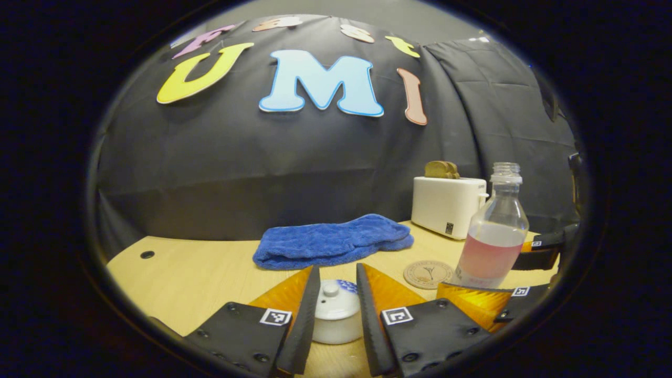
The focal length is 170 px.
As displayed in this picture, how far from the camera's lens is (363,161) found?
19.12 inches

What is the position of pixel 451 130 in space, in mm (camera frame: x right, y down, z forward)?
(524, -322, 577)

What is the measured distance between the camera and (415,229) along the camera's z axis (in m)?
0.485

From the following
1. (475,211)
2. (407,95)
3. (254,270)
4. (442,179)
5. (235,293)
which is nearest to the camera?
(235,293)

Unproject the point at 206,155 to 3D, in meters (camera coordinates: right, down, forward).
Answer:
(-0.348, -0.118, 0.342)

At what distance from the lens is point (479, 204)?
0.980 feet

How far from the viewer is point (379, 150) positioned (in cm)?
49.9

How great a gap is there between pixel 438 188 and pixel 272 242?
44.7 centimetres

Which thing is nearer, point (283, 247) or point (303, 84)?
point (283, 247)

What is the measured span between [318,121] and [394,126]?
0.266m

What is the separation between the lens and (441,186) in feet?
1.253

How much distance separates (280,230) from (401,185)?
0.422 metres

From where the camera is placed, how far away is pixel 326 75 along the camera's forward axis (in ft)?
1.355

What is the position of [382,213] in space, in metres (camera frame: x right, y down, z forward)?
(0.157, 0.075, 0.535)

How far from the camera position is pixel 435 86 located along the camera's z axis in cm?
55.2

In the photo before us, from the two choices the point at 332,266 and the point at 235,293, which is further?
the point at 332,266

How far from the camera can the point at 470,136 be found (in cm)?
55.5

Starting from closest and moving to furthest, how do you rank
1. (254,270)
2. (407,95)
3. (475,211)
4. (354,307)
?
(354,307) < (254,270) < (475,211) < (407,95)

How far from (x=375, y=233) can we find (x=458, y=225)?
21.6 cm

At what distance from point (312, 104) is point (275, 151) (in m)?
0.189

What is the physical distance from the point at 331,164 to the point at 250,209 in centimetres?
26.4

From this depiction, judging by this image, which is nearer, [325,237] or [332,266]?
[332,266]

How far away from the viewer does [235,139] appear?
0.364m
